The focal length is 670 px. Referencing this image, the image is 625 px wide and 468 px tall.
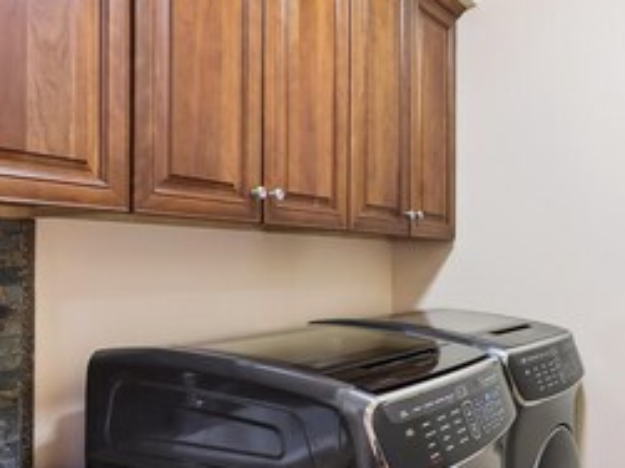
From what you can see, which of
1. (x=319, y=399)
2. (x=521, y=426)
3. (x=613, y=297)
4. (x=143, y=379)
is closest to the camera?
(x=319, y=399)

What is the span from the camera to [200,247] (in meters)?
2.00

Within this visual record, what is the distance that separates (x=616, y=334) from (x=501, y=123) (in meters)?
0.89

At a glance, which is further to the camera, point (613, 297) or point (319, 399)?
point (613, 297)

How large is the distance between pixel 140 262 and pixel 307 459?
2.79 ft

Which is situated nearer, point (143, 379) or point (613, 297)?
point (143, 379)

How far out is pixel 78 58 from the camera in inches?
51.9

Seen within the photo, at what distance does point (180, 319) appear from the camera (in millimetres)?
1942

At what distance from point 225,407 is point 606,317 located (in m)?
1.48

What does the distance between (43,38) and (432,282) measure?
1732 mm

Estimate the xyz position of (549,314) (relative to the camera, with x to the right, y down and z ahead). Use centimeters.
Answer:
(87, 30, 231)

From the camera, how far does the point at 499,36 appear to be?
2.47m

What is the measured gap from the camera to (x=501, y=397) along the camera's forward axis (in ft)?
4.87

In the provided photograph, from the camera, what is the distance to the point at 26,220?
5.28 ft

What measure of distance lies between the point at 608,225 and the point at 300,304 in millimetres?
1102

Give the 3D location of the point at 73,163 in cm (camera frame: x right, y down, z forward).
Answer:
(-41, -12, 131)

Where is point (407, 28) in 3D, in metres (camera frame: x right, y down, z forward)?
(0.34, -0.69, 2.26)

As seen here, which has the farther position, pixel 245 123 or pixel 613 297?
pixel 613 297

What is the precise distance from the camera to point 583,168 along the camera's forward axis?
7.37 feet

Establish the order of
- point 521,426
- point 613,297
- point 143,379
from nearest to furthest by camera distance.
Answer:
point 143,379, point 521,426, point 613,297

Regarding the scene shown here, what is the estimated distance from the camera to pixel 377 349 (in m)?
1.57

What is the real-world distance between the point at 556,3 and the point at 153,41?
1.57 m

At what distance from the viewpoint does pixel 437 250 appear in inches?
103
